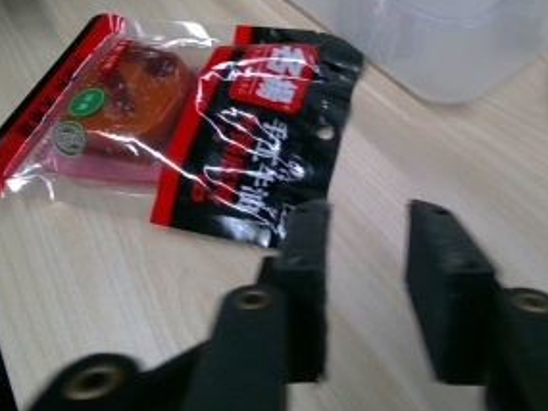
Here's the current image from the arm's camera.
How far back from the lens is the green round sticker near <83, 102>?
1) 19.8 centimeters
2) 30.2 centimeters
1
For the log: distance between the red-and-black snack packet near <185, 123> and the green round sticker near <83, 102>?
1) 3.2 centimeters
2) 5.0 centimeters
2
Depth estimate for the red-and-black snack packet near <185, 123>, please.
1) 27.4 centimeters
2) 18.6 centimeters
3) 40.3 centimeters
2
The spot at <345, 369> and the spot at <158, 269>: which is further from the camera?
1) the spot at <158, 269>
2) the spot at <345, 369>
1
Quick one: depth of the spot at <106, 273>?
1) 17.6 centimeters
2) 29.4 centimeters
3) 10.5 centimeters
4) 6.3 centimeters
1
At what distance from the camera does the spot at <16, 27> appear?
1) 49.7 centimeters
2) 17.0 centimeters
3) 29.0 centimeters
3
